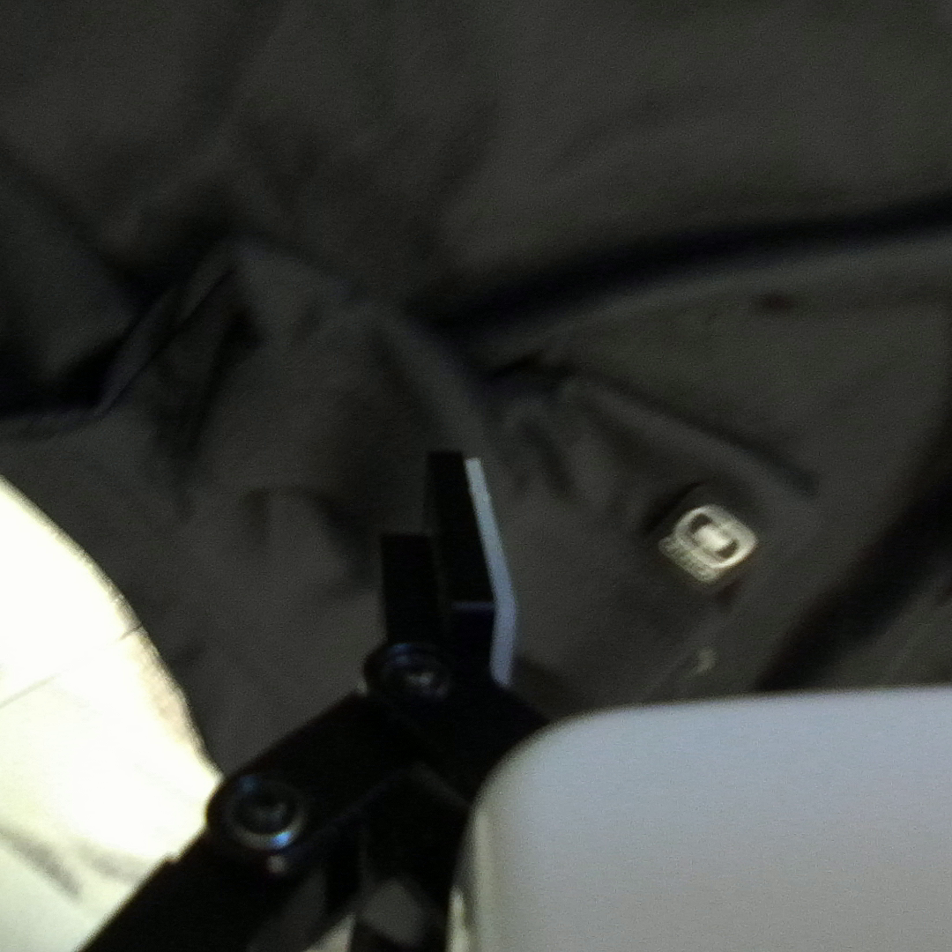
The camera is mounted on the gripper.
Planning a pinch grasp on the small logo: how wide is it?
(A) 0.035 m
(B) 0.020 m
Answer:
B
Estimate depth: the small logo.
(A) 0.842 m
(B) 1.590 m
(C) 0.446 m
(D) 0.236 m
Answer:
D
